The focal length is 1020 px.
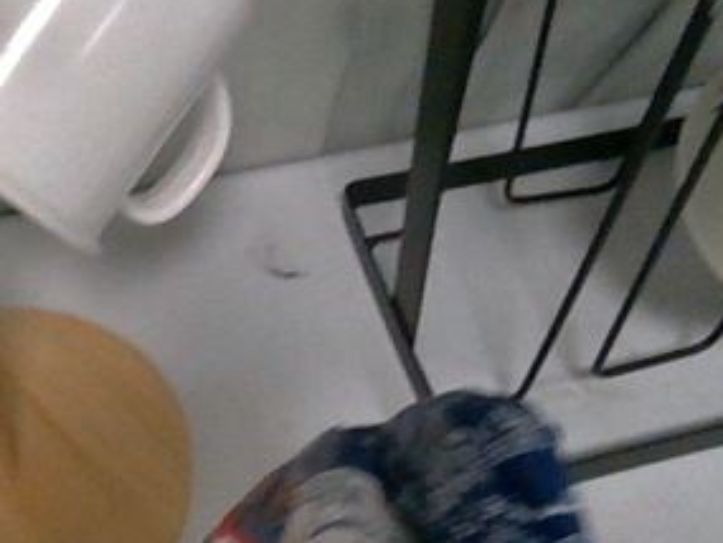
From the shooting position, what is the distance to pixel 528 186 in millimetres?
396

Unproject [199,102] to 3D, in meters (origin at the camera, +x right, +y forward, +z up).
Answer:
(-0.041, 0.255, 0.042)

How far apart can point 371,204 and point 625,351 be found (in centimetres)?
10.3

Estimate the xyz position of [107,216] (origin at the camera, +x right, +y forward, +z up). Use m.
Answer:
(-0.057, 0.225, 0.012)

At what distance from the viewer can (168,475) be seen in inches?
11.60

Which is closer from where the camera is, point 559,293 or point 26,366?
point 26,366

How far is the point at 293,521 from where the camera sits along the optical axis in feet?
0.298

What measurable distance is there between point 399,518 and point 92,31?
0.146 meters

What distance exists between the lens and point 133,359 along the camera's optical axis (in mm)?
321

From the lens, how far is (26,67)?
195 millimetres

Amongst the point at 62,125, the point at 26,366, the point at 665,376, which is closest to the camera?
the point at 62,125

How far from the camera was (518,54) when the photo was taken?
1.167 feet

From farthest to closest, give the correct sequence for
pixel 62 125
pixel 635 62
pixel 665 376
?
pixel 635 62, pixel 665 376, pixel 62 125

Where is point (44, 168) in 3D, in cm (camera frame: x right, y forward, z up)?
(-6.3, 19.9, 2.1)

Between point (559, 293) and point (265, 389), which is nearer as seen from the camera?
point (265, 389)

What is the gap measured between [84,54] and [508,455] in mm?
146

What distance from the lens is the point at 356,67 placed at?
359 mm

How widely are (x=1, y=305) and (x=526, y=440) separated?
293 millimetres

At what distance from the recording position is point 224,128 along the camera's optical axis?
261mm

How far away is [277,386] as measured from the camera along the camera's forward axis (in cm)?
33.3

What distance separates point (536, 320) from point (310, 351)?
77 mm

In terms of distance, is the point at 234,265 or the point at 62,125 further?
the point at 234,265

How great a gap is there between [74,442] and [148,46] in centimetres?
13.8
